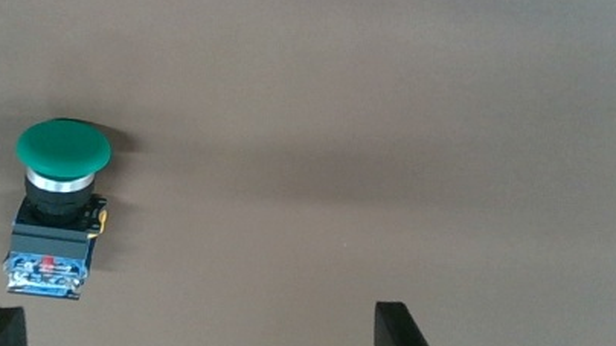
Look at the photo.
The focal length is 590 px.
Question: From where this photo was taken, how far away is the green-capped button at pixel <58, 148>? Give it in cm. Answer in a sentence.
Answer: From the viewpoint of this photo, the green-capped button at pixel <58, 148> is 24.7 centimetres away.

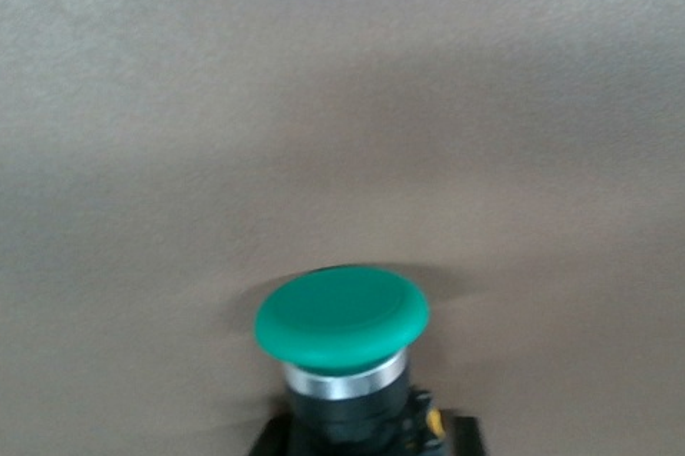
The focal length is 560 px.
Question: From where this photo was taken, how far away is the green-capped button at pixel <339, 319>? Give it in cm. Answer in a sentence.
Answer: From the viewpoint of this photo, the green-capped button at pixel <339, 319> is 11.8 centimetres away.

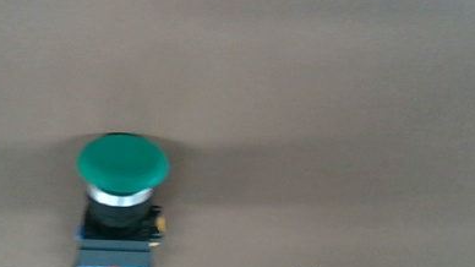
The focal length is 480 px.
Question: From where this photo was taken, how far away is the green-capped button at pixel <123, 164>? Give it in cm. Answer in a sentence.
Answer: From the viewpoint of this photo, the green-capped button at pixel <123, 164> is 20.2 centimetres away.

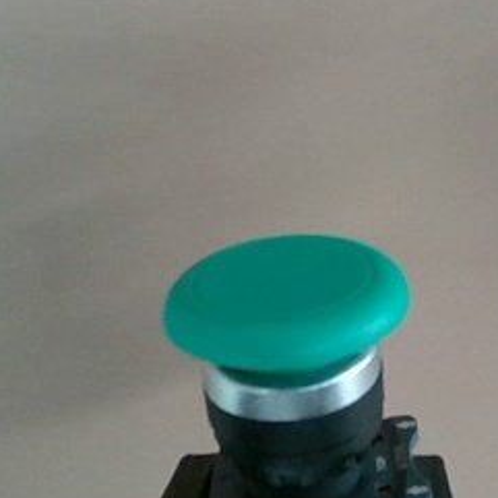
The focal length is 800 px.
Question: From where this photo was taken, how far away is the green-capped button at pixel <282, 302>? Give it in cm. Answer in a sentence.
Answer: From the viewpoint of this photo, the green-capped button at pixel <282, 302> is 11.7 centimetres away.

